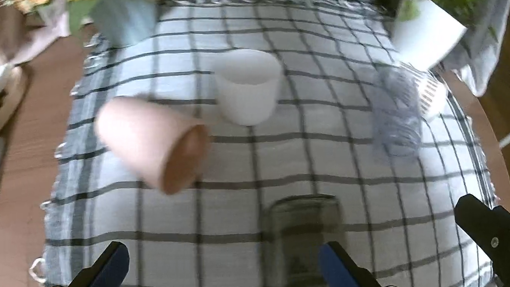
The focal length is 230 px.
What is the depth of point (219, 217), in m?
0.22
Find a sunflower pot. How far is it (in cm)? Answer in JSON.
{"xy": [124, 14], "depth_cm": 25.8}
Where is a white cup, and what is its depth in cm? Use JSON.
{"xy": [248, 77], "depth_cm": 21.2}
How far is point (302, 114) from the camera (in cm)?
25.8
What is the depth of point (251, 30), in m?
0.32
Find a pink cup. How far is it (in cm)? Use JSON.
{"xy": [162, 144], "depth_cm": 17.1}
